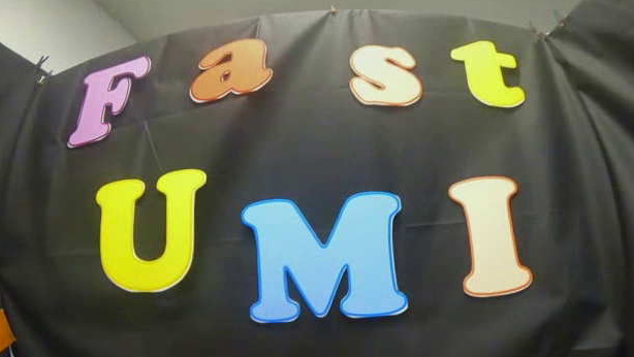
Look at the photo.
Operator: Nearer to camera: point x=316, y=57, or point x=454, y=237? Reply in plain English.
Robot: Point x=454, y=237 is closer to the camera.
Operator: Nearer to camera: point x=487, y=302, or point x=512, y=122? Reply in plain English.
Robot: Point x=487, y=302 is closer to the camera.
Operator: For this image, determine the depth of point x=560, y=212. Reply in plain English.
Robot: It's roughly 63.9 cm from the lens.
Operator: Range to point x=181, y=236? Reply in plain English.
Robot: Close to 71.5 cm.
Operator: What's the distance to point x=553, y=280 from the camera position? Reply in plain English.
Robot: 58.3 cm or so.
